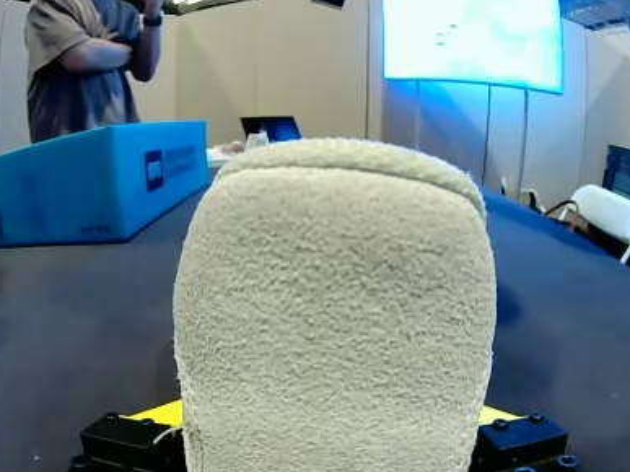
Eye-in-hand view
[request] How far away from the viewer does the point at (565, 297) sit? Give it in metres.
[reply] about 0.247 metres
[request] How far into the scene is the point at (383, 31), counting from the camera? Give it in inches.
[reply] about 72.3 inches
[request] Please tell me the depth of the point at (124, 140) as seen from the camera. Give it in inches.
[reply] about 14.2 inches
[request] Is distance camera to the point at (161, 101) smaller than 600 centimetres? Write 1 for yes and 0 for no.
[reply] 1
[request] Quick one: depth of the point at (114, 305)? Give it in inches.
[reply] about 9.3 inches
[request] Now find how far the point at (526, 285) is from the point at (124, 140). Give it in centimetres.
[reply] about 46.1 centimetres
